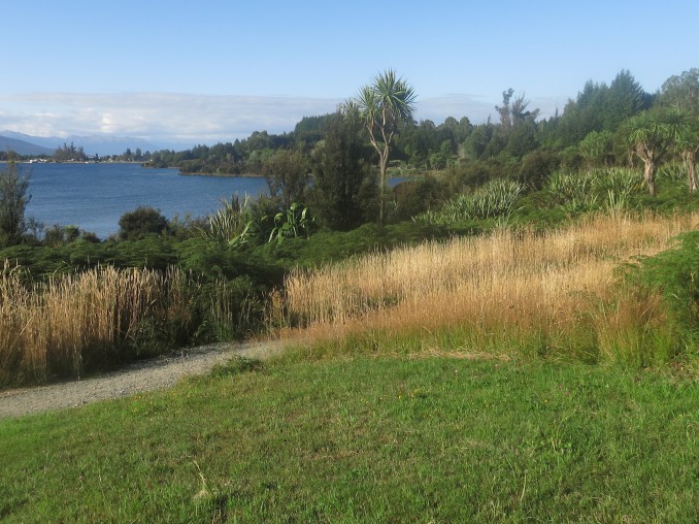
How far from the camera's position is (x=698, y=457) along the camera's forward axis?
13.7 ft

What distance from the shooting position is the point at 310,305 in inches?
468

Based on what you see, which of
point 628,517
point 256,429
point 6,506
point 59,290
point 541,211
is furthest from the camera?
point 541,211

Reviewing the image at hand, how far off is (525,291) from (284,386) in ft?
11.7

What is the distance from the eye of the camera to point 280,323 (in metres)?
11.8

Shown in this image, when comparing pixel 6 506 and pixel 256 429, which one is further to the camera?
pixel 256 429

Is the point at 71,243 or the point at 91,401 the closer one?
the point at 91,401

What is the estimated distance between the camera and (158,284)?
39.3 feet

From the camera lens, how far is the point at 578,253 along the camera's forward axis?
44.7 ft

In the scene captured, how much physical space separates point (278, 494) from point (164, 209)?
45.2m

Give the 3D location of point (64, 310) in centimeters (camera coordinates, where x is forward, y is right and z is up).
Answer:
(994, -391, -67)

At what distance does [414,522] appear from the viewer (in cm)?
366

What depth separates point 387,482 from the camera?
164 inches

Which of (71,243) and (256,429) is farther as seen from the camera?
(71,243)

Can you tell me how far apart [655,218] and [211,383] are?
1428cm

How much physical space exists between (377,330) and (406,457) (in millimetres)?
4706

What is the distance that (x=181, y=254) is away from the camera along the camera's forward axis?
14.0m

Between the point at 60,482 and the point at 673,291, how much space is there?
18.8 ft

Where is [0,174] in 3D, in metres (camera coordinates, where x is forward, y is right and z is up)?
(23.50, -11.34, 2.87)

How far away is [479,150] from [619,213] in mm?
60529

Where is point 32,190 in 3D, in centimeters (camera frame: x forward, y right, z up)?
(7525, -3308, 760)

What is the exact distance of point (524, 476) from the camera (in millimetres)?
4090

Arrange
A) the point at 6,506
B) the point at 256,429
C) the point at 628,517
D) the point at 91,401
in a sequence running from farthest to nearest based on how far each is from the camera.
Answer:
the point at 91,401
the point at 256,429
the point at 6,506
the point at 628,517
